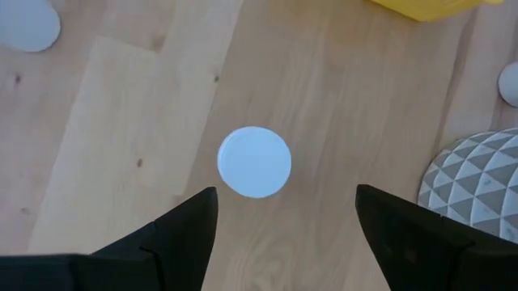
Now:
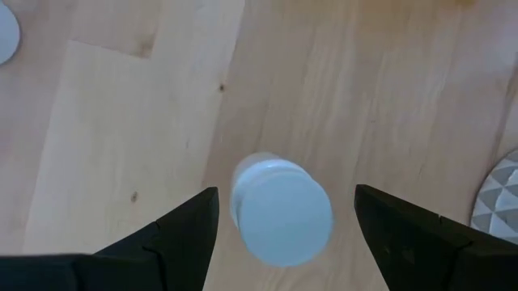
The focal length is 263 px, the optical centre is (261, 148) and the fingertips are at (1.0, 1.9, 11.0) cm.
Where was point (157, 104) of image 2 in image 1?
[163, 89]
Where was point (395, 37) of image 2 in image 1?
[356, 49]
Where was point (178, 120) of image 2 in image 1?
[179, 103]
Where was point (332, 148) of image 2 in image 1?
[304, 133]
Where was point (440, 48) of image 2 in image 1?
[392, 59]
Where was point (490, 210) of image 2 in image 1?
[430, 188]
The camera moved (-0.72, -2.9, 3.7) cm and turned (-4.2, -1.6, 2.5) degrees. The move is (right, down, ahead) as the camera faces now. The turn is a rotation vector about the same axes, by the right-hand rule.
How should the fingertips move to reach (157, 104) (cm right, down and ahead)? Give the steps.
Same point in image 1: (163, 89)
Lens distortion: small
Without the rotation = (163, 89) rotated by (4.2, 1.6, -2.5) degrees = (167, 73)
Disparity in y = 73 - 104 = -31 px
Pixels from centre = 73 - 148 = -75 px
Depth = (focal length · move down - pixels from centre · move ahead) / disparity = (263 · (-2.9) - (-75) · 3.7) / (-31) = (-762.7 - (-277.5)) / (-31) = -485.2 / (-31) = 15.7 cm
Right of the camera = (x - centre x) · depth / focal length = (157 - 261) · 15.7 / 263 = -6.2 cm
Down from the camera = (y - centre y) · depth / focal length = (104 - 148) · 15.7 / 263 = -2.6 cm
From the fingertips = (right, down, depth) - fingertips = (-6.2, -2.6, 15.7) - (1.0, 1.9, 11.0) = (-7.2, -4.5, 4.7) cm
If I closed now, would that point be between the fingertips? no
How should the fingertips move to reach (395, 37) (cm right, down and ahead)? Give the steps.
Same point in image 1: (356, 49)
Lens distortion: small
Without the rotation = (356, 49) rotated by (4.2, 1.6, -2.5) degrees = (363, 21)
Disparity in x = 363 - 395 = -32 px
Pixels from centre = 363 - 261 = 102 px
Depth = (focal length · move right - pixels from centre · move ahead) / disparity = (263 · (-0.72) - 102 · 3.7) / (-32) = (-189.36 - 377.4) / (-32) = -566.76 / (-32) = 17.7 cm
Right of the camera = (x - centre x) · depth / focal length = (395 - 261) · 17.7 / 263 = 9.0 cm
Down from the camera = (y - centre y) · depth / focal length = (37 - 148) · 17.7 / 263 = -7.5 cm
From the fingertips = (right, down, depth) - fingertips = (9.0, -7.5, 17.7) - (1.0, 1.9, 11.0) = (8.0, -9.4, 6.7) cm
If I closed now, would that point be between the fingertips? no
